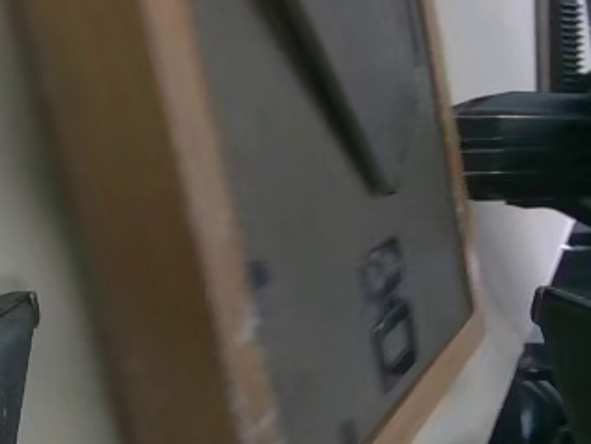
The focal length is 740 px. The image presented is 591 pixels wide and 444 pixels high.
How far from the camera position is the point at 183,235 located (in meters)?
0.095

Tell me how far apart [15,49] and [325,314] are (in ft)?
0.215

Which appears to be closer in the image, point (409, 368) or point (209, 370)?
point (209, 370)

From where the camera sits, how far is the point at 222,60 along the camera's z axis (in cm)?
10.4

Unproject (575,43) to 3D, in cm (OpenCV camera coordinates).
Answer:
(10.5, -6.7, 29.5)

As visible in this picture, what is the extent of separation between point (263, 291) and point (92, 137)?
1.28 inches

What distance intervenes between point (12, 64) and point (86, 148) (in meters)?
0.015

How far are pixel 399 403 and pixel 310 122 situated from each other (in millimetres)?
68

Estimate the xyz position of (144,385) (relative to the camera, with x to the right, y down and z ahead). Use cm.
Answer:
(-2.2, 2.4, 10.3)

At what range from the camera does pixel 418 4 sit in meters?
0.194

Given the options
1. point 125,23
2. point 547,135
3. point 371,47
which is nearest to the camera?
point 125,23

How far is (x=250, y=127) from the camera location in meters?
0.109

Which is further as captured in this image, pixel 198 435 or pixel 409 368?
pixel 409 368

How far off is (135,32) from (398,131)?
0.296ft

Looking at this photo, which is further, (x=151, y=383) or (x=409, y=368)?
(x=409, y=368)

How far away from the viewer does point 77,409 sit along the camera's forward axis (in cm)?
9.9

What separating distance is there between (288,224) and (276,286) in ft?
0.037

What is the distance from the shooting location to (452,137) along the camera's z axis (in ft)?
0.687

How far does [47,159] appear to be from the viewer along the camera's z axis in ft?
0.329

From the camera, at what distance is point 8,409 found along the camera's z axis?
0.081m

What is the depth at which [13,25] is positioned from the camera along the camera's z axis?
98 mm

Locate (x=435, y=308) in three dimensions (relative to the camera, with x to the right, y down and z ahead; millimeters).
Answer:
(34, 22, 188)

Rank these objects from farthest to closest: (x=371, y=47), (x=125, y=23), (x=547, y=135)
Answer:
(x=547, y=135)
(x=371, y=47)
(x=125, y=23)
